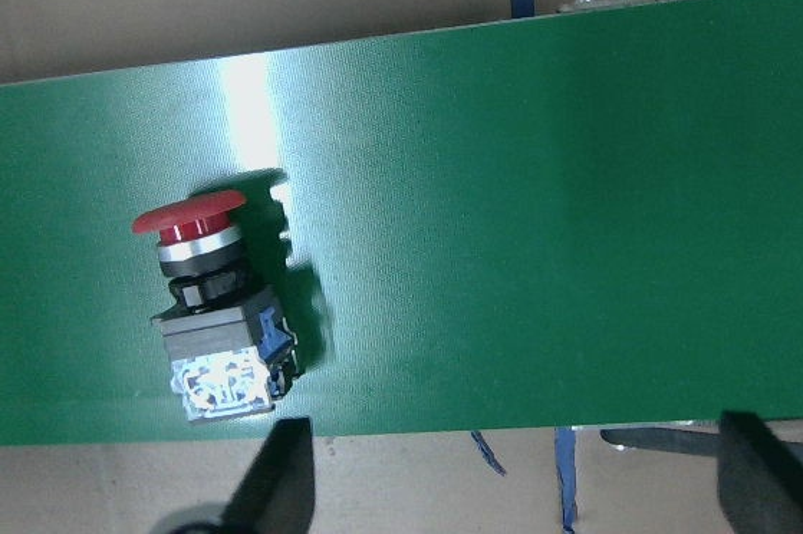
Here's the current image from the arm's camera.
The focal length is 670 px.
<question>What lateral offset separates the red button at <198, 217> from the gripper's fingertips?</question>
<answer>About 0.106m left, I think.</answer>
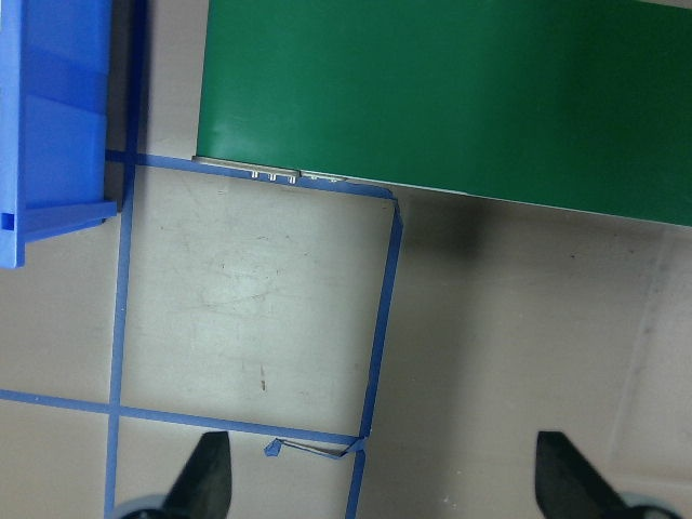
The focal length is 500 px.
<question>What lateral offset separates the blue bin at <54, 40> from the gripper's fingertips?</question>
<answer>About 0.213m left, I think.</answer>
